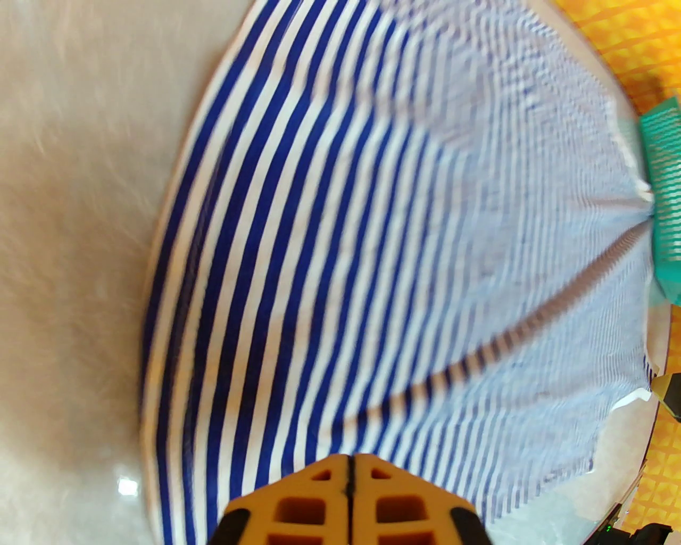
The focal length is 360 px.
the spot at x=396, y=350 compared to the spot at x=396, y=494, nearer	the spot at x=396, y=494
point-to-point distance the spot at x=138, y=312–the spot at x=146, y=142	54 mm
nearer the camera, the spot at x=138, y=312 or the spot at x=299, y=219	the spot at x=138, y=312
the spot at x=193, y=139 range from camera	102 mm
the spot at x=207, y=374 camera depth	106 mm
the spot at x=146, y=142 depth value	94 mm
